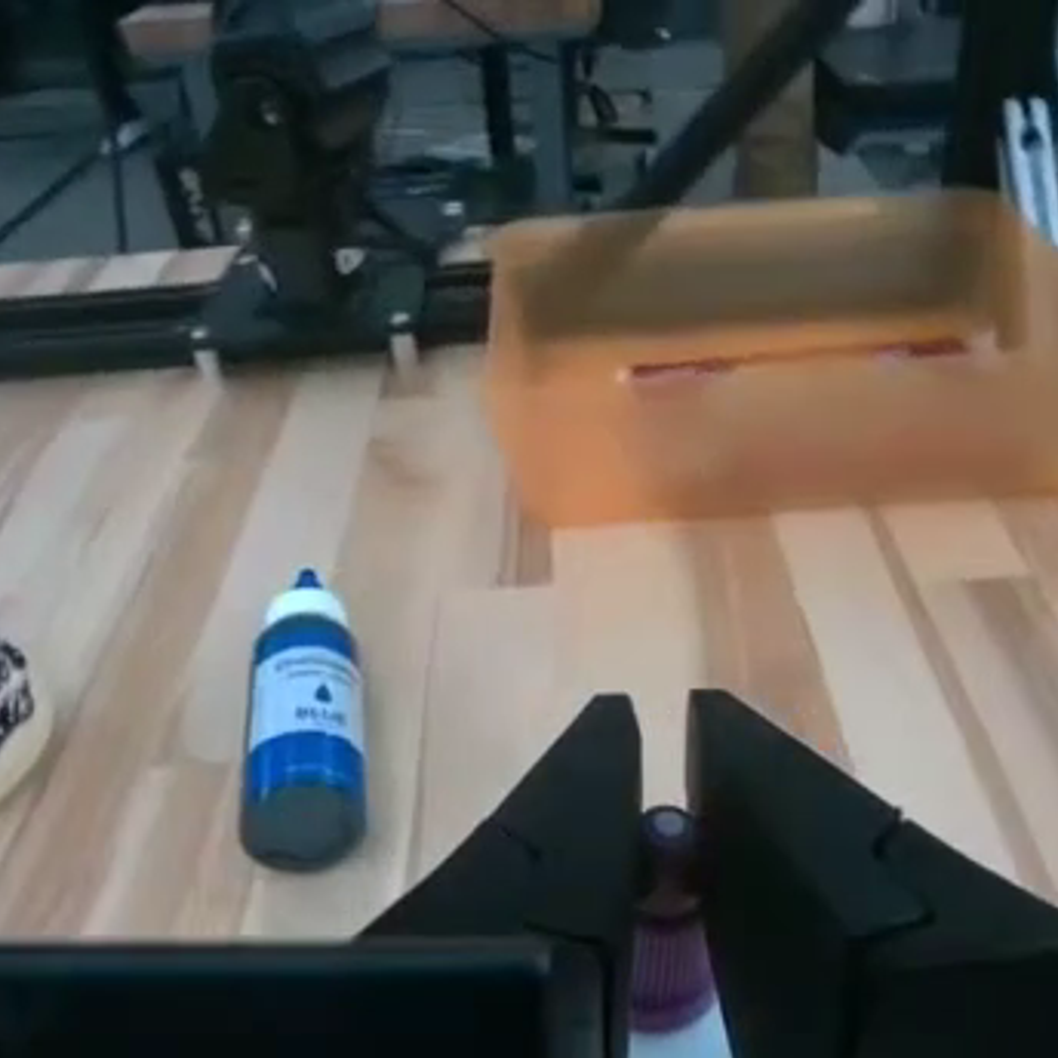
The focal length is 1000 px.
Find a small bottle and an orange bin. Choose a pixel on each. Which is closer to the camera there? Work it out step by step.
Small bottle: at (302, 819), depth ≈ 27.0 cm
Orange bin: at (945, 321), depth ≈ 51.6 cm
Comparison: 27.0 < 51.6
Answer: small bottle
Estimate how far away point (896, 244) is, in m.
0.515
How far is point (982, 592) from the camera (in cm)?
36.2
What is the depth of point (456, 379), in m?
0.524
